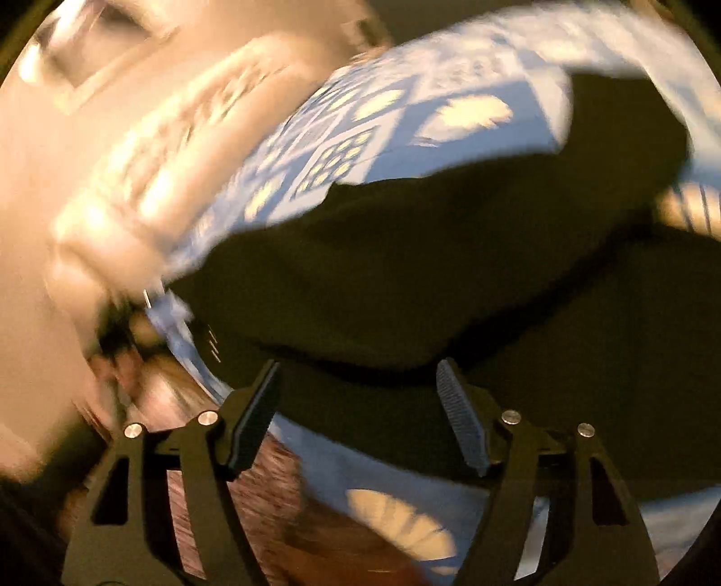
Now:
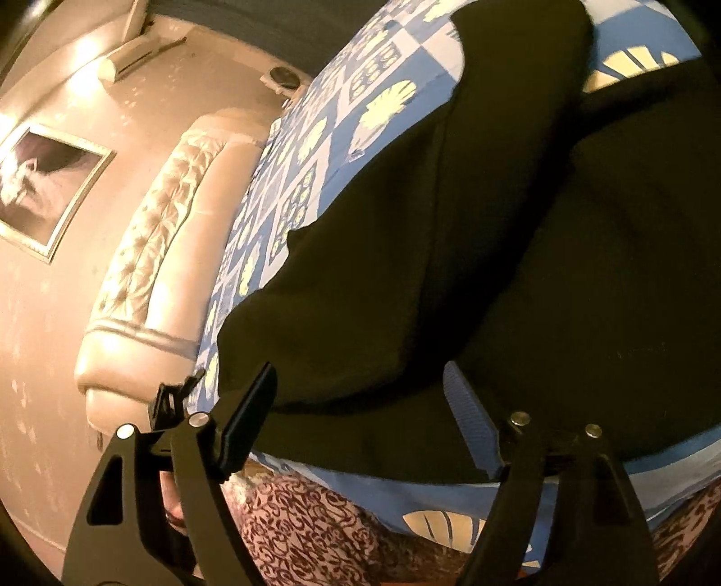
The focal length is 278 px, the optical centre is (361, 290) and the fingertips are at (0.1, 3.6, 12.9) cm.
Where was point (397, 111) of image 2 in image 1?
[485, 125]
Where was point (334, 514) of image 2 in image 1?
[271, 465]
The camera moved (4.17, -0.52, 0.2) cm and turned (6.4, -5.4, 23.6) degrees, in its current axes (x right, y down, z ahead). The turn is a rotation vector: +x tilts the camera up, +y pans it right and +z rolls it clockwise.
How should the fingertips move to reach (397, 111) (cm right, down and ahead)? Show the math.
Same point in image 1: (485, 125)
Lens distortion: too large to triangulate
Depth: about 25.5 cm
Right of the camera: about 3.9 cm
Down from the camera: about -19.5 cm
From the fingertips = (right, down, depth) - fingertips = (3.9, -19.5, 25.5) - (0.1, 3.6, 12.9) = (3.8, -23.1, 12.6) cm
Would closing now pinch that exact spot? no
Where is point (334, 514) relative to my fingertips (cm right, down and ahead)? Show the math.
Same point in image 1: (271, 465)
Lens distortion: too large to triangulate
Depth: about 21.8 cm
Right of the camera: about -2.8 cm
Down from the camera: about 23.3 cm
From the fingertips = (right, down, depth) - fingertips = (-2.8, 23.3, 21.8) - (0.1, 3.6, 12.9) = (-2.9, 19.7, 8.9) cm
Would closing now pinch that exact spot? no
